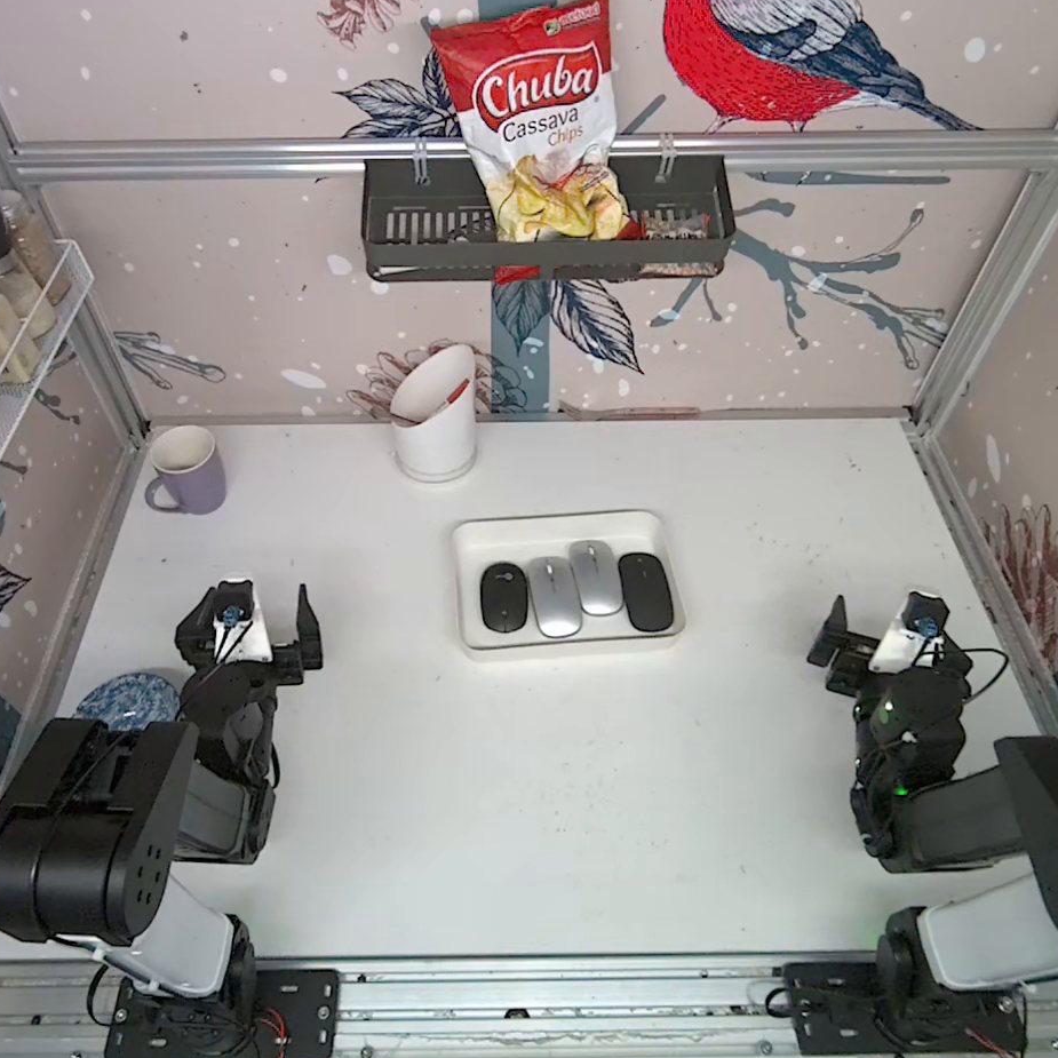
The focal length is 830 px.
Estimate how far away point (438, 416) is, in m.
1.051
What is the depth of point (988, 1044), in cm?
71.1
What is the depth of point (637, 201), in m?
0.948
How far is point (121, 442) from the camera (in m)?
1.258
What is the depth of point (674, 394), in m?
1.249
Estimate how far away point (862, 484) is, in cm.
116.0
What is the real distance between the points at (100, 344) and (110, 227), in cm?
17.4
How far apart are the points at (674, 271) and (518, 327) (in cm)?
30.9
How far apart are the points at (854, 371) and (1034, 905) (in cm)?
85.5
